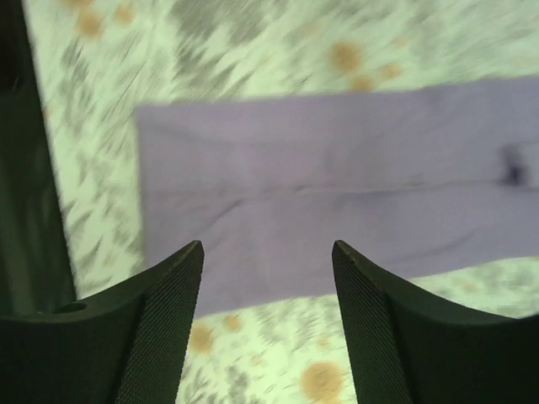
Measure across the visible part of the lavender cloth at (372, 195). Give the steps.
True span ≈ 42.0 cm
Opposite edges: (143, 212), (507, 185)
Apparent span = √((507 - 143)² + (212 - 185)²) = 365 px
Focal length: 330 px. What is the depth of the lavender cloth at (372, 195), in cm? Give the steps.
Distance from the camera = focal length · true span / apparent span = 330 · 42.0 / 365 = 38.0 cm
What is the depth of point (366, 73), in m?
0.379
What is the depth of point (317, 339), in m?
0.363
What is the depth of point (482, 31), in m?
0.393
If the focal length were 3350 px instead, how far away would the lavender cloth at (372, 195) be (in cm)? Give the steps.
Distance from the camera = focal length · true span / apparent span = 3350 · 42.0 / 365 = 385.5 cm
